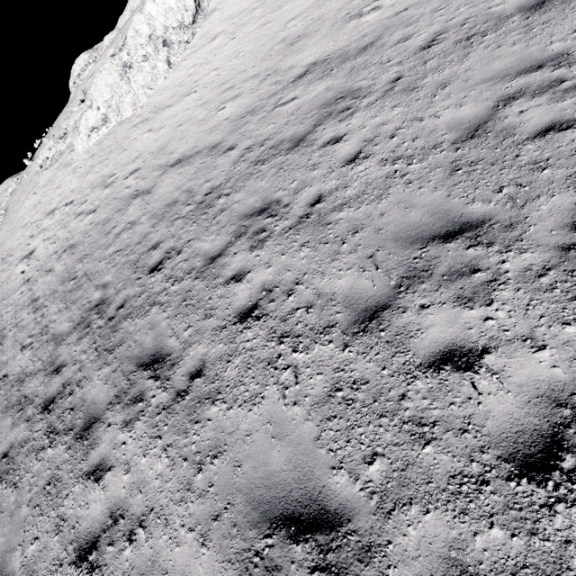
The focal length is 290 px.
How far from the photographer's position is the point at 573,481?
2.32m

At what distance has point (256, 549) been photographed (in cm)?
312

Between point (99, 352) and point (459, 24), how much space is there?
1212cm

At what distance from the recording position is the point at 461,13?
24.5ft

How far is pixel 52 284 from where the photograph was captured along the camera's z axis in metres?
11.8

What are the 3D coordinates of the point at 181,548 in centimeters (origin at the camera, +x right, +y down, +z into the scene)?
(-130, 317, 350)

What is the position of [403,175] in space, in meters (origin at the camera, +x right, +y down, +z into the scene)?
(2.16, -2.11, 5.39)

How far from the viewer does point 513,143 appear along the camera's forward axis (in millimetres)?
4621

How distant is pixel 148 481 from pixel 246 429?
1.77 metres

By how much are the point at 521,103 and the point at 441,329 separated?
4.61m

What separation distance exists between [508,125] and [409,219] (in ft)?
7.88

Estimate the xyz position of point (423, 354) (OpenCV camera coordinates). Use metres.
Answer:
(1.62, 0.79, 3.44)

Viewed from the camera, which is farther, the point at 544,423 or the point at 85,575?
the point at 85,575

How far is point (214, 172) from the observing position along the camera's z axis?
9.32 metres

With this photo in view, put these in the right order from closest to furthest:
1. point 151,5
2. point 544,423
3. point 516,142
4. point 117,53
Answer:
point 544,423
point 516,142
point 151,5
point 117,53

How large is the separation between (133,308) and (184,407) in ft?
12.4

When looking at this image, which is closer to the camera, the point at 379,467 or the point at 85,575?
the point at 379,467

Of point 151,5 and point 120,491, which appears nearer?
point 120,491

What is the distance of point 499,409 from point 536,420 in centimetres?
28

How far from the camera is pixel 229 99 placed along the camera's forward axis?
11.9 metres

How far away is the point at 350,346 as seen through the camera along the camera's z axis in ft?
12.9

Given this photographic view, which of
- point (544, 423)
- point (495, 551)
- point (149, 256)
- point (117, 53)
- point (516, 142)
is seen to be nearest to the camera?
point (495, 551)

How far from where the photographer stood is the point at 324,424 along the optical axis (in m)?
3.53
